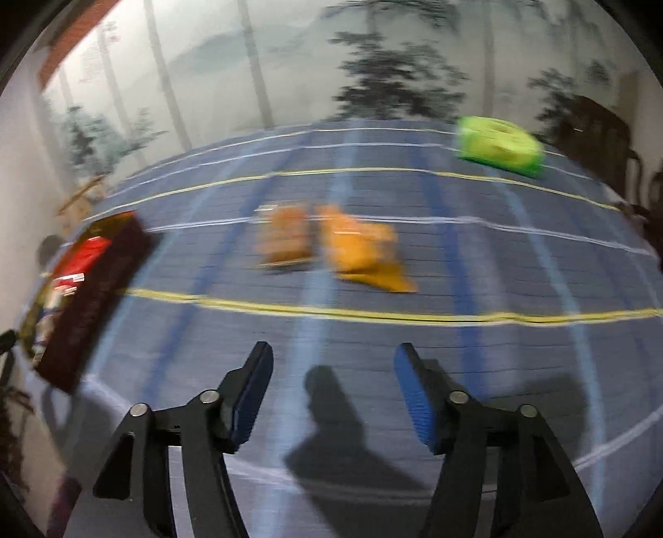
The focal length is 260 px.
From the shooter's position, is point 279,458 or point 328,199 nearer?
point 279,458

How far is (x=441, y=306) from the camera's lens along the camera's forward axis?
163 mm

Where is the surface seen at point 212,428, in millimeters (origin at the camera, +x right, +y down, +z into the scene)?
(-36, 45, 62)

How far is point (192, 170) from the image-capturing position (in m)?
0.444

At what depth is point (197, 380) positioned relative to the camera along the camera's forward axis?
5.78 inches

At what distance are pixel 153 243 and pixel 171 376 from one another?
0.666 ft

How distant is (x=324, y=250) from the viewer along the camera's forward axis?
0.214 metres

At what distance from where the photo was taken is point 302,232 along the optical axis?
0.207 metres

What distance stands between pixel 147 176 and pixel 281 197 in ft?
1.839

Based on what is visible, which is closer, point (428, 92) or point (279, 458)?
point (279, 458)

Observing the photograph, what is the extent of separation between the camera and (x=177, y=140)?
3.444 feet

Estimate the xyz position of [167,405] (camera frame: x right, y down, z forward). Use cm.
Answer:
(-11.4, 8.6, 13.4)

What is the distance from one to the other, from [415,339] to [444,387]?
2.92 inches

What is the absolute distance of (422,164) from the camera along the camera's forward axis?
12.23 inches

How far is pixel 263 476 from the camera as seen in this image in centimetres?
10.4

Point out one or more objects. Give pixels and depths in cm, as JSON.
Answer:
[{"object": "green packet", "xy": [499, 145], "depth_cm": 27.1}]

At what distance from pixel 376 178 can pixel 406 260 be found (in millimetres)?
145
